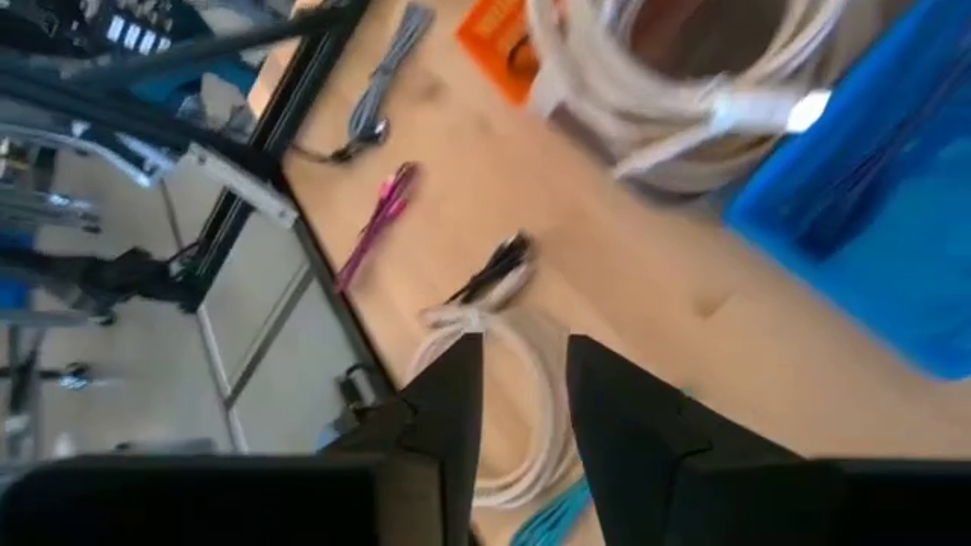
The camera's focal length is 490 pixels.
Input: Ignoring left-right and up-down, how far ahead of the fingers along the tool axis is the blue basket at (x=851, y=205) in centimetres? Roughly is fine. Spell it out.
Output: Sixteen centimetres
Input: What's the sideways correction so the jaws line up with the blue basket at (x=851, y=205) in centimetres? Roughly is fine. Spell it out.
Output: Eighteen centimetres to the right
